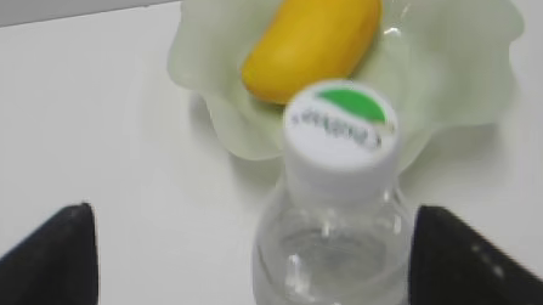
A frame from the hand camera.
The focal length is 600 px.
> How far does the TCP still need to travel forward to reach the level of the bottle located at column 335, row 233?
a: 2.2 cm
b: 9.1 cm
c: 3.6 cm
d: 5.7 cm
d
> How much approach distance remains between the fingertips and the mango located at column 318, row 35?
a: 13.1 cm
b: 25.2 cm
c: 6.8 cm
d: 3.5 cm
b
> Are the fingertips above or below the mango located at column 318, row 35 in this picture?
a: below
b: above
a
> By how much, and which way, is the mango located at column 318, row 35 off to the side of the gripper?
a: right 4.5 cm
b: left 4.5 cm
a
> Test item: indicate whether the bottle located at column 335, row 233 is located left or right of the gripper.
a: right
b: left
a
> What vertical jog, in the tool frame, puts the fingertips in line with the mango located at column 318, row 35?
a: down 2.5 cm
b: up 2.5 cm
a
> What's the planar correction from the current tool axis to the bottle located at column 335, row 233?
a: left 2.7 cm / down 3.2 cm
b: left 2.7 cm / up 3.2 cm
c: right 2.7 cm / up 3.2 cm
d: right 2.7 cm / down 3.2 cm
d
